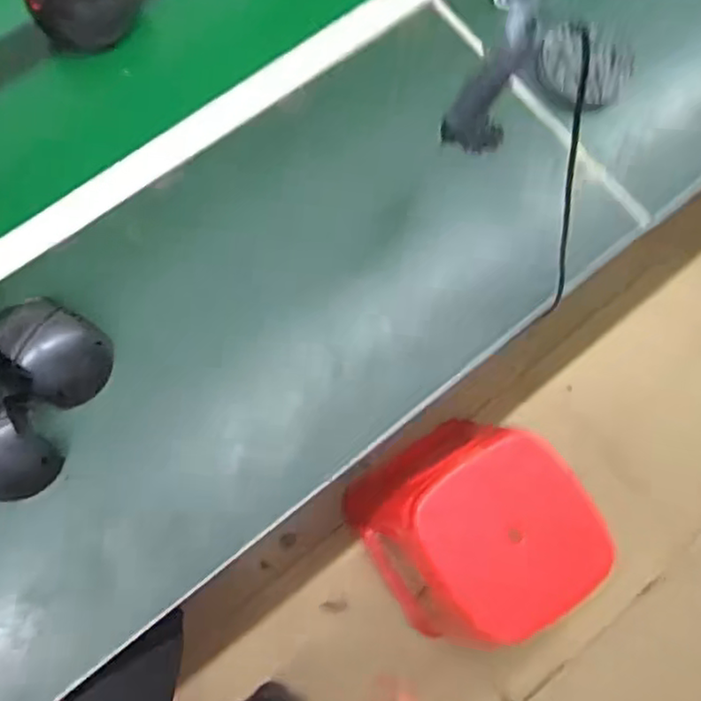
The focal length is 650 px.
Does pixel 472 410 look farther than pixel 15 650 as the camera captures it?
Yes

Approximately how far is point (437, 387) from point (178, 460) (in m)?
0.288

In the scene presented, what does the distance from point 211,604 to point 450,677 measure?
499mm

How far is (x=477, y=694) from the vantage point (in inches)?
52.74

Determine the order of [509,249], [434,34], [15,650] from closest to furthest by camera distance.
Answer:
[15,650] → [509,249] → [434,34]

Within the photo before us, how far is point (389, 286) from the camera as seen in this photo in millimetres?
748

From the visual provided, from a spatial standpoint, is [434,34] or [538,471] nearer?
[434,34]

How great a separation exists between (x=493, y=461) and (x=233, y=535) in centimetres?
51.1

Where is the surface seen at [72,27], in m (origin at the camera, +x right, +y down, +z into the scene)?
(-0.325, -0.376, 0.725)

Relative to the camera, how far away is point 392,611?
1.342 metres

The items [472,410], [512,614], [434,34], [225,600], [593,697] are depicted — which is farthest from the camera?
[593,697]

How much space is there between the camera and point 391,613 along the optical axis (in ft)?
4.405

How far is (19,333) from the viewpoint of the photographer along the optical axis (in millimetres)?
638

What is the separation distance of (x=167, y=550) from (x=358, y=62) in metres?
0.609

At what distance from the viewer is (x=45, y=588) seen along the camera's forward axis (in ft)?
2.123

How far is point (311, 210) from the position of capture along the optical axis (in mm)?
753

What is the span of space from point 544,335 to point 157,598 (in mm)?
1078

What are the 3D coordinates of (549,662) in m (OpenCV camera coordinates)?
(0.417, 0.660, 1.441)

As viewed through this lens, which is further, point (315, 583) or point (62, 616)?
point (315, 583)

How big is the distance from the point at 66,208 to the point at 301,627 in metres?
0.999

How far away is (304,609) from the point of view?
137.5cm

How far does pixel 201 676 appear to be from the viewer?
132.7 centimetres

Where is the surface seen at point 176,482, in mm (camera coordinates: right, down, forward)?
(-180, 135, 665)
